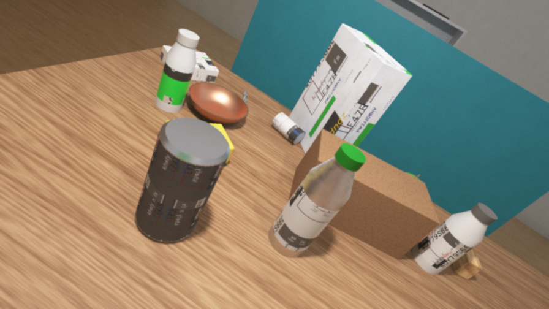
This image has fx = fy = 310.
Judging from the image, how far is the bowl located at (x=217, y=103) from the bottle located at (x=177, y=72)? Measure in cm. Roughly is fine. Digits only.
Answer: 13
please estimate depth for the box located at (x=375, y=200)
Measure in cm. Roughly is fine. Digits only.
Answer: 43
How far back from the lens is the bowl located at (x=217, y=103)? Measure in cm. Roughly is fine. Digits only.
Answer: 58
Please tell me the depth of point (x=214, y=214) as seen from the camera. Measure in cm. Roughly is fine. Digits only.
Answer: 39
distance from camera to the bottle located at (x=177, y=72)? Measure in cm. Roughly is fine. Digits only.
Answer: 46
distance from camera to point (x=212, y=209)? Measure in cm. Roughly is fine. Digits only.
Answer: 39
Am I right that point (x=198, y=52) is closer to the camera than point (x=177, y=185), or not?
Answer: no
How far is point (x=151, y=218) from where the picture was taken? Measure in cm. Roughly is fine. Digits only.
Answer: 31
